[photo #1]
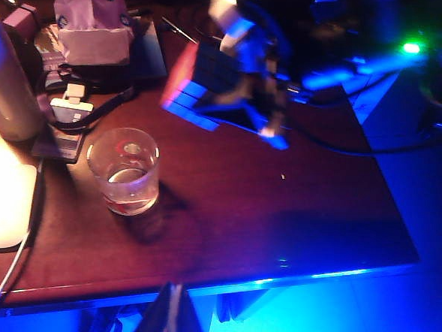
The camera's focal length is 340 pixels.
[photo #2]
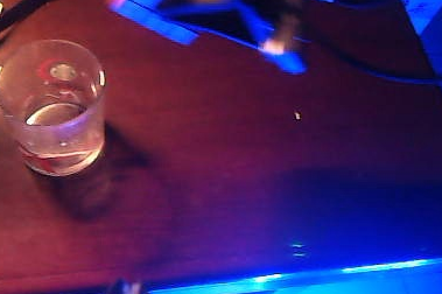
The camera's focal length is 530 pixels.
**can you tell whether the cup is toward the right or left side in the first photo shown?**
left

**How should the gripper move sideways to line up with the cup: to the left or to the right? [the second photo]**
left

